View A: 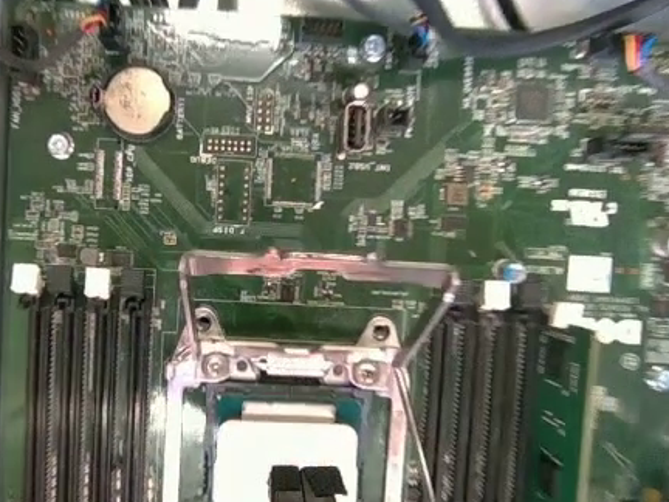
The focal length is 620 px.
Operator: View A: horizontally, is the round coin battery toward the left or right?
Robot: left
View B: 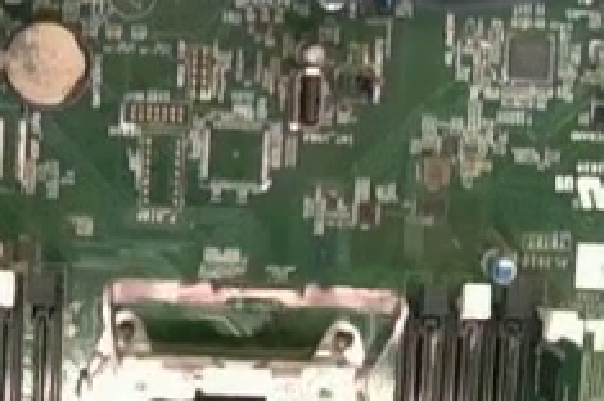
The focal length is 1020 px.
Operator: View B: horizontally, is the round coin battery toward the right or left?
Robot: left
